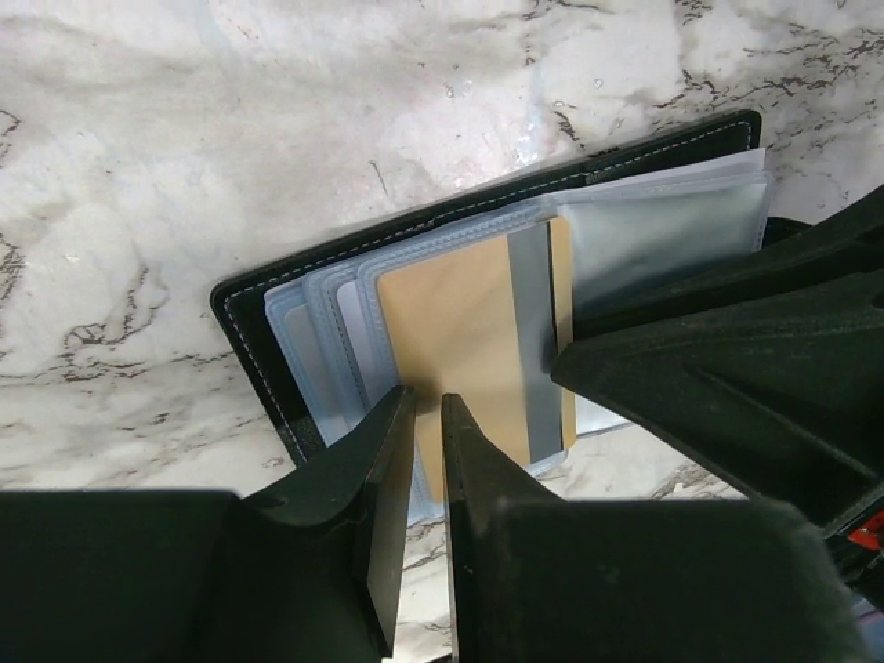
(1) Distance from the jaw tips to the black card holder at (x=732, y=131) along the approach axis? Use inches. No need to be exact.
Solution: about 3 in
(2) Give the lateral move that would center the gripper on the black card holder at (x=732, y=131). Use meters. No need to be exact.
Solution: 0.09 m right
